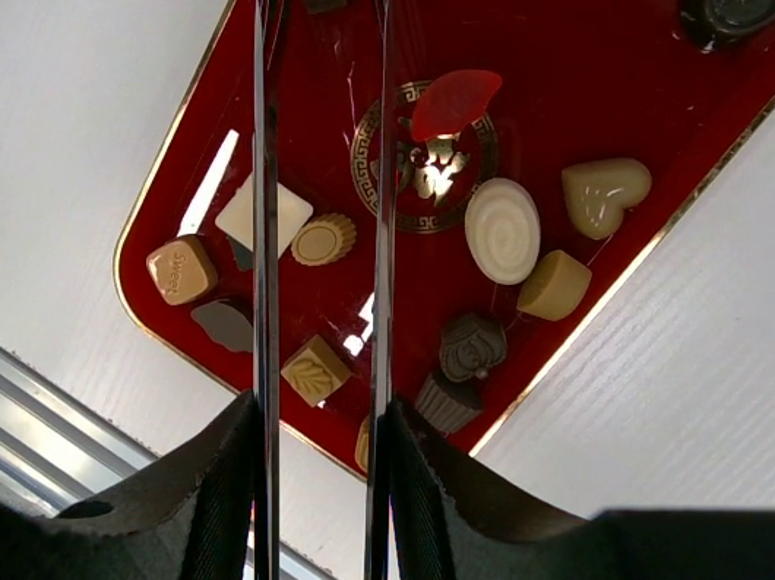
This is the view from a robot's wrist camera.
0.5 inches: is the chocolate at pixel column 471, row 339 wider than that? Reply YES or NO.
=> YES.
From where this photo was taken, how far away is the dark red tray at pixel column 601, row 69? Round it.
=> ~8 inches.
